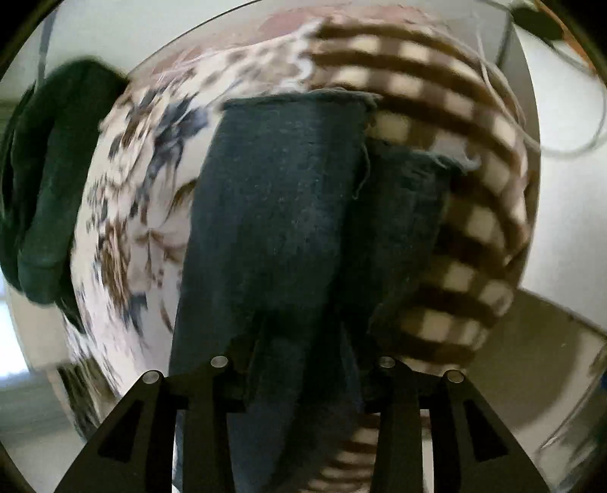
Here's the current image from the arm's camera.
Of the pair the point at <253, 291> and the point at <194, 383>, the one farther out is the point at <253, 291>.
Of the pair the point at <237, 185> and the point at <424, 225>, the one farther out is the point at <237, 185>.
Of the pair the point at <424, 390> and the point at <292, 231>, the one farther out is the point at <292, 231>.
The Euclidean distance from the point at <194, 383> to the point at <253, 291> measures 0.063 m.
The point at <288, 250> is at a depth of 0.114 m.
